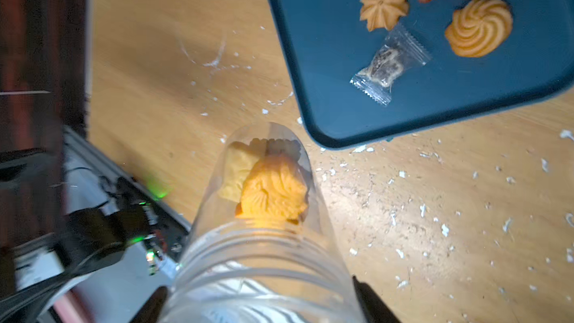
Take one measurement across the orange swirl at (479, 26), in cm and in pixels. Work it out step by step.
Physical size ≈ 3.8 cm
Opposite edges: (465, 6), (495, 48)
Size in the image = sqrt((495 - 465)^2 + (48 - 6)^2) = 52 px
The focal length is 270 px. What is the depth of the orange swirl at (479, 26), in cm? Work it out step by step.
Distance = focal length * physical size / size in the image = 270 * 3.8 / 52 = 19.7 cm
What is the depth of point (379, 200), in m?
0.29
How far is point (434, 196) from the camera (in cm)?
25.8
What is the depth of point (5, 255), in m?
0.22
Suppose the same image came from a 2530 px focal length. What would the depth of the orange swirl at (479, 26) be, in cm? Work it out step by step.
Distance = focal length * physical size / size in the image = 2530 * 3.8 / 52 = 184.9 cm
